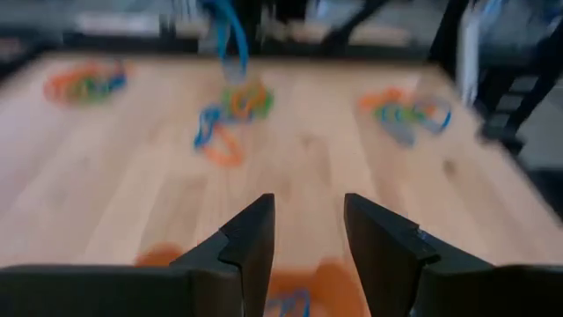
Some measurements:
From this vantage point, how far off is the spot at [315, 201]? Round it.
12 inches
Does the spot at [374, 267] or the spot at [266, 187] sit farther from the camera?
The spot at [266, 187]
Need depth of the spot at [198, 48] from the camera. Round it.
20 inches
